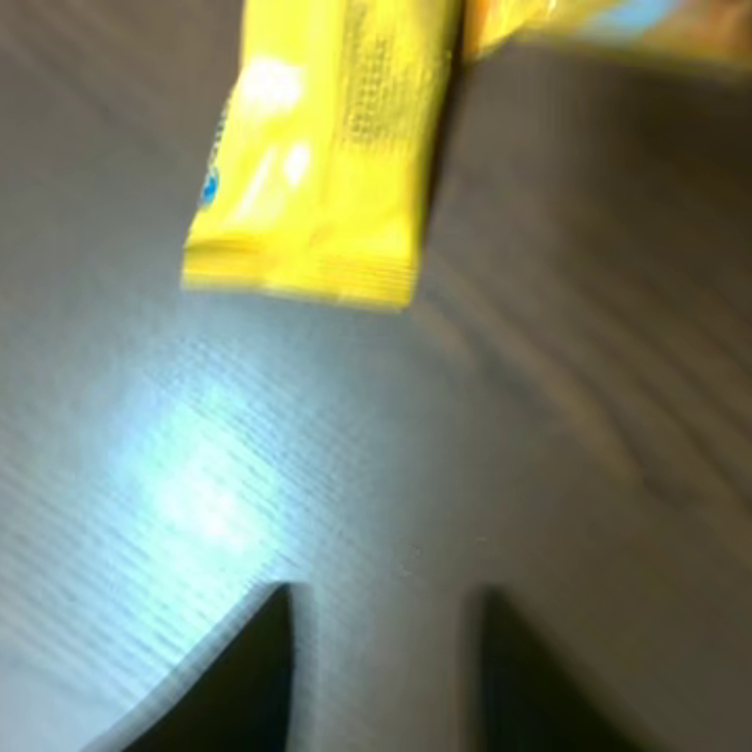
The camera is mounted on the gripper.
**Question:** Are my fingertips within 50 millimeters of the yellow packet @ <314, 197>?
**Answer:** No

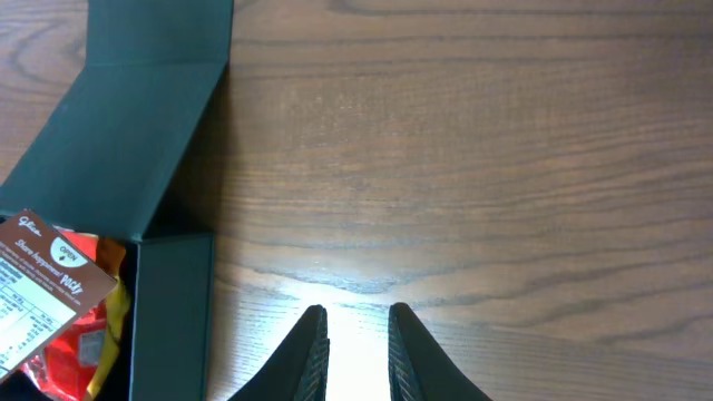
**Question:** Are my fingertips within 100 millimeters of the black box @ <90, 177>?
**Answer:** No

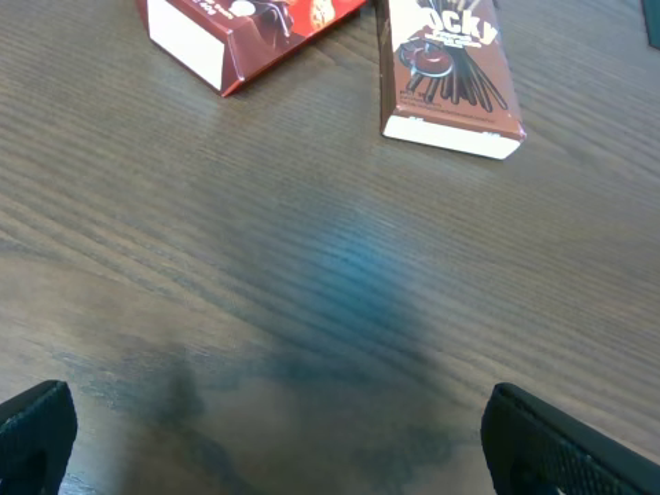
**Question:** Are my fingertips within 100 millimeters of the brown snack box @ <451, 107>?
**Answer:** No

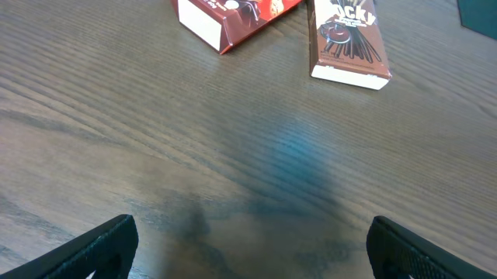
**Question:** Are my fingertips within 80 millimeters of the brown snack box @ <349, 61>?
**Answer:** No

